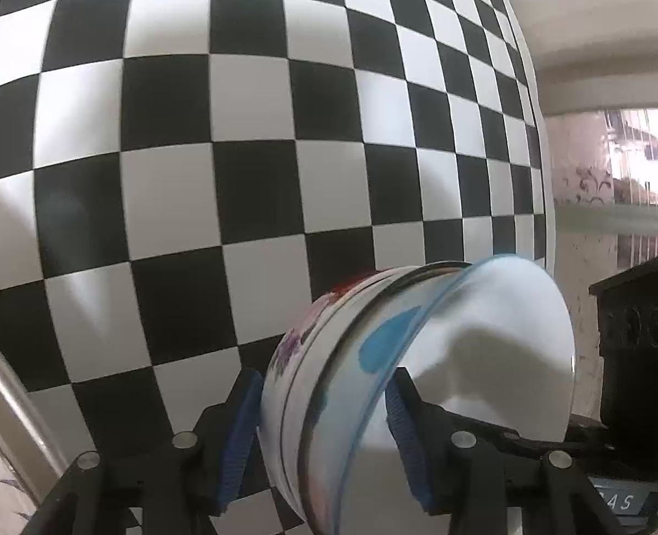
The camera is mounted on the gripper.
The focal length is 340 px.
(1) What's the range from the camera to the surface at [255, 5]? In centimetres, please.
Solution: 14 cm, roughly.
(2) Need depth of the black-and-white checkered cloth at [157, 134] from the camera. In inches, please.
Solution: Its depth is about 5 in.
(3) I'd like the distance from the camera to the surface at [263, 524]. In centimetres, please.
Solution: 17 cm from the camera.
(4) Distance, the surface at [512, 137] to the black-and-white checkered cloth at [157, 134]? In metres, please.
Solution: 0.30 m
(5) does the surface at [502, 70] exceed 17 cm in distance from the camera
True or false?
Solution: true
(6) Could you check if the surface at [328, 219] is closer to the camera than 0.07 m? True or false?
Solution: false
